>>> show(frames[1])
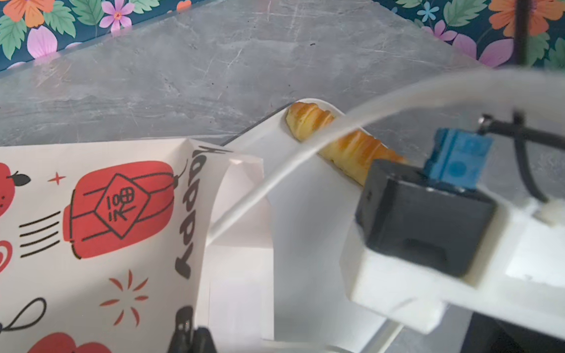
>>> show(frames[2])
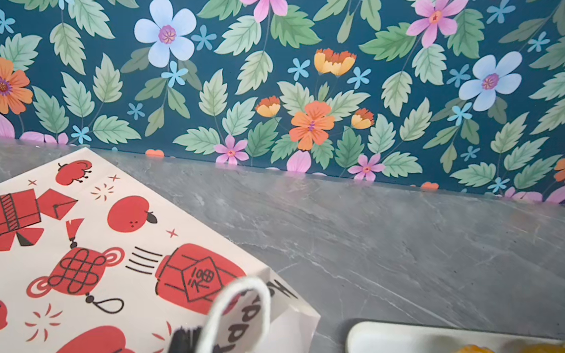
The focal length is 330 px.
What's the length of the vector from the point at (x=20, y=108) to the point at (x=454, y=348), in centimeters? 64 centimetres.
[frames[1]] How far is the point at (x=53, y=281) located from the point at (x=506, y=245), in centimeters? 17 centimetres.
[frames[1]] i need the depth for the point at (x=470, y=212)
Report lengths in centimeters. 12 centimetres.
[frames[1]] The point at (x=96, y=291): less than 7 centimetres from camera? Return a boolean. False
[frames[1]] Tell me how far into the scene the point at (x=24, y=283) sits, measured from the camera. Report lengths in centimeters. 13 centimetres.
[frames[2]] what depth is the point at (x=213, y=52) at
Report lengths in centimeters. 47 centimetres.
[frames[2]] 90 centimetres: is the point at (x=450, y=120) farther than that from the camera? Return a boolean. False
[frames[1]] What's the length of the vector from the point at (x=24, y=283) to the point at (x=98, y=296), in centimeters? 4 centimetres.
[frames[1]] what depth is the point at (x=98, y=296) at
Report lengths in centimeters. 12 centimetres.
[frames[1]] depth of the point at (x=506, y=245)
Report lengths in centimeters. 12 centimetres.
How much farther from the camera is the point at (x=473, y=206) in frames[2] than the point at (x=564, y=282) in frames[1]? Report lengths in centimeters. 53 centimetres.
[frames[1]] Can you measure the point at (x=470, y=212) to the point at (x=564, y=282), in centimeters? 4 centimetres.
